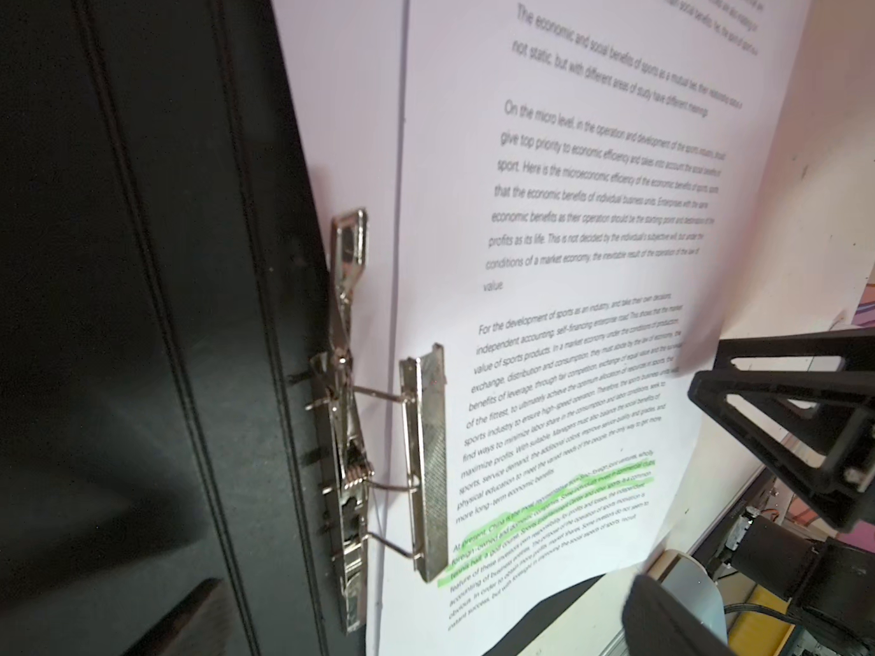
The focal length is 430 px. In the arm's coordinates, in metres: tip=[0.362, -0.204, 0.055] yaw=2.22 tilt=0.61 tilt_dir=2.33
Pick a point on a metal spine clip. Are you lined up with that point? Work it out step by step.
Metal spine clip: at (350, 486)
Where the gripper would land if lowered straight down: (337, 507)
Error right in the image ≈ 0.004 m
Error up in the image ≈ 0.006 m
Image right, in the arm's axes = (cos(yaw), sin(yaw)) = (cos(2.22), sin(2.22)) = (-0.605, 0.797)
Image up, in the arm's axes = (-sin(yaw), cos(yaw)) = (-0.797, -0.605)
Move = error right · image right + error up · image up = 0.004 · (-0.605, 0.797) + 0.006 · (-0.797, -0.605) = (-0.007, 0.000) m
Target = tip + move = (0.362, -0.204) + (-0.007, 0.000) = (0.355, -0.204) m
Distance to move = √((-0.007)² + 0.000²) = 0.007 m
Lined up (within 0.02 m)? 0.007 < 0.02, so yes
